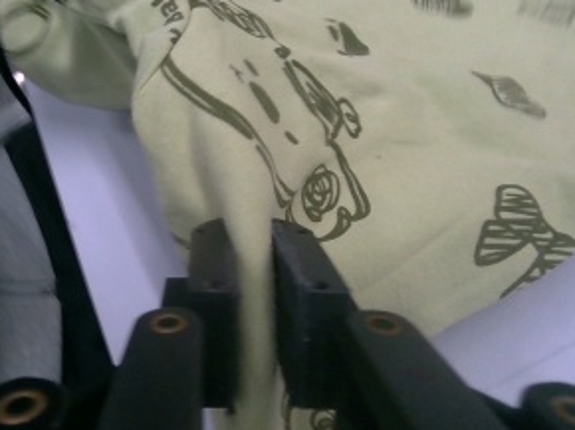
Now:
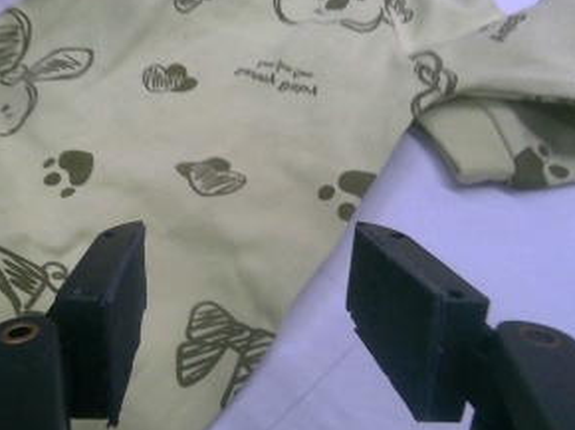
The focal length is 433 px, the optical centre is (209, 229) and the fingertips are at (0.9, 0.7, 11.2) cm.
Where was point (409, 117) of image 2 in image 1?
out of view
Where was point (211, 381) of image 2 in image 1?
[502, 269]
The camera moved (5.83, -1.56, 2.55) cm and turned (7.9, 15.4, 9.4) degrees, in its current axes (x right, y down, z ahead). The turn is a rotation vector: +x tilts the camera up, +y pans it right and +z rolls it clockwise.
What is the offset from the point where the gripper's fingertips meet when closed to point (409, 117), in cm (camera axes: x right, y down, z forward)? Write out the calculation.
In image 1: out of view, so can't triangulate
Depth by eye ≈ 19.5 cm
Right of the camera = (x - centre x) · depth / focal length = (409 - 209) · 19.5 / 433 = 9.0 cm
Down from the camera = (y - centre y) · depth / focal length = (117 - 229) · 19.5 / 433 = -5.0 cm
Offset = (right, down, depth) - fingertips = (9.0, -5.0, 19.5) - (0.9, 0.7, 11.2) = (8.1, -5.7, 8.3) cm
Between the fingers? no
